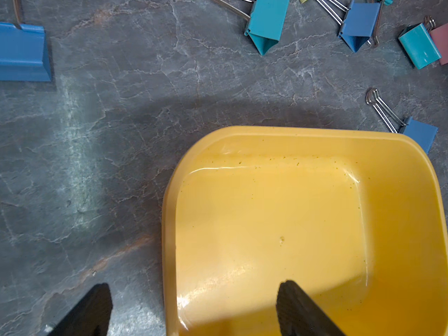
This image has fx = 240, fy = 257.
forward gap from the jaw tips along the gripper's axis to the light blue clip seen at 414,38: 27.4 centimeters.
finger alignment to the light blue clip seen at 414,38: Right by 28.5 centimeters; up by 8.2 centimeters.
